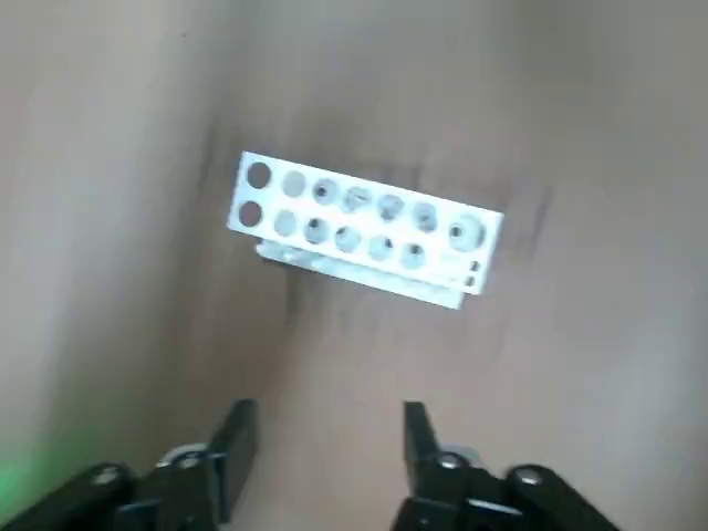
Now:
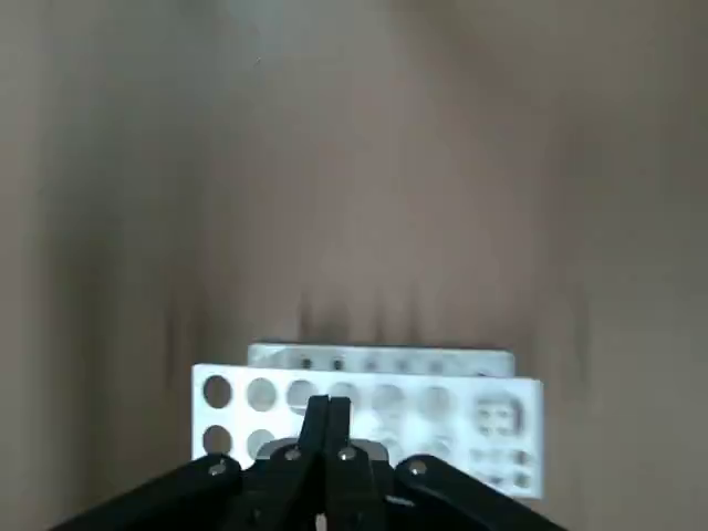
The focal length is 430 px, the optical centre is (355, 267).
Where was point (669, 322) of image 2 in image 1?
[610, 218]
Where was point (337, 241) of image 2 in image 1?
[372, 96]
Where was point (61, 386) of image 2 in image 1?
[109, 168]
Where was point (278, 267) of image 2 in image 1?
[317, 106]
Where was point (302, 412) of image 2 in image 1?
[322, 203]
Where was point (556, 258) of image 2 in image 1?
[543, 150]
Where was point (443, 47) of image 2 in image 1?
out of view
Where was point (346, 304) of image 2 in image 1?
[366, 150]
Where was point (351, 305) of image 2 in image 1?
[370, 151]
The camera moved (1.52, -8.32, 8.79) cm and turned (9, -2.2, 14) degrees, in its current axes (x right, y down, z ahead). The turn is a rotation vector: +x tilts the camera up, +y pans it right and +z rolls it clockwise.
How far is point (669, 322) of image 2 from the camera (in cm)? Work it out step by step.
Match in image 1: (610, 218)
Lens distortion: small
With the camera's turn undone = (610, 218) rotated by (-9, 2.2, -14) degrees = (617, 222)
Shift in y = 222 − 322 = -100 px
Pixels from centre = 222 − 267 = -45 px
Depth = (focal length × move down − pixels from centre × move ahead) / shift = (430 × (-8.32) − (-45) × 8.79) / (-100) = (-3577.6 − (-395.55)) / (-100) = -3182.05 / (-100) = 31.8 cm
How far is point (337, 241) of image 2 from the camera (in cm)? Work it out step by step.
Match in image 1: (372, 96)
Lens distortion: small
With the camera's turn undone = (372, 96) rotated by (-9, 2.2, -14) degrees = (355, 168)
Shift in y = 168 − 241 = -73 px
Pixels from centre = 168 − 267 = -99 px
Depth = (focal length × move down − pixels from centre × move ahead) / shift = (430 × (-8.32) − (-99) × 8.79) / (-73) = (-3577.6 − (-870.21)) / (-73) = -2707.39 / (-73) = 37.1 cm
